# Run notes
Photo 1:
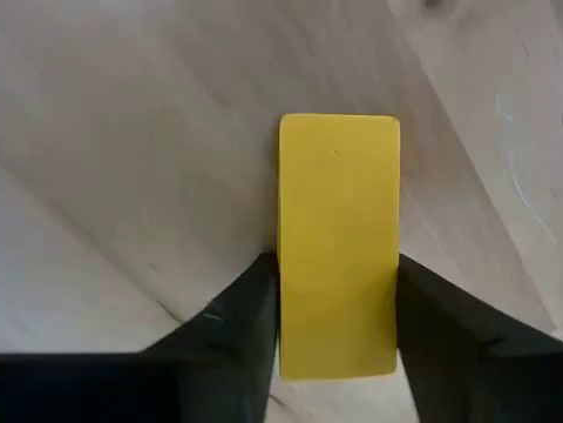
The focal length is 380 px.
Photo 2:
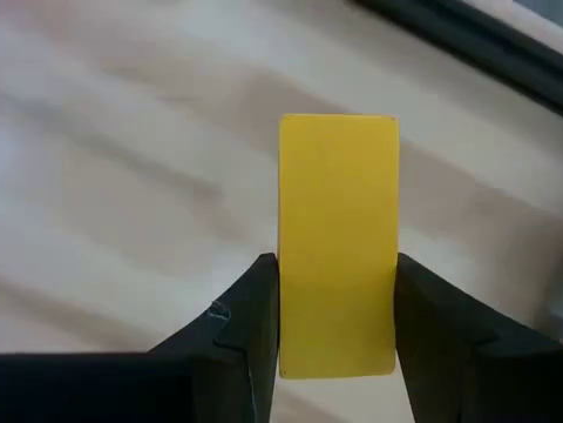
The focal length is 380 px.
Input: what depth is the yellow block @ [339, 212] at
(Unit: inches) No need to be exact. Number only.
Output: 4
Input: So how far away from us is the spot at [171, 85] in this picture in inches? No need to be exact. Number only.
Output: 8
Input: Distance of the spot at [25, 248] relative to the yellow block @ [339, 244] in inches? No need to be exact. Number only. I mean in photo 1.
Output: 3
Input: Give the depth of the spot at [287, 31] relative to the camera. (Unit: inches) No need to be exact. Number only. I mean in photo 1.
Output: 3
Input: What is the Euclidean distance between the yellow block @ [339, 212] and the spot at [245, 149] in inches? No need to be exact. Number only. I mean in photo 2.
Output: 5
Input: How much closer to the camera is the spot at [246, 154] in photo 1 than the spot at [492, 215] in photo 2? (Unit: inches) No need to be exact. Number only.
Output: 5
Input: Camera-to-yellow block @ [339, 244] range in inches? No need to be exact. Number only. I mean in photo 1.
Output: 3
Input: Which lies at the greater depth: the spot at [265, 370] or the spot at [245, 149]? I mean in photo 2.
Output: spot at [245, 149]
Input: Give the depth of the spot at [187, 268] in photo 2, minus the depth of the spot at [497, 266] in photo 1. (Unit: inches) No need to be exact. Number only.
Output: 5
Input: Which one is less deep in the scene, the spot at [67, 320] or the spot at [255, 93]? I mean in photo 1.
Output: spot at [255, 93]
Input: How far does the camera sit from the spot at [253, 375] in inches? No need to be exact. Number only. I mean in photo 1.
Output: 3
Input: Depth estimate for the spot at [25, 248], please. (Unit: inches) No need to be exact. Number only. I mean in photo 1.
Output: 4
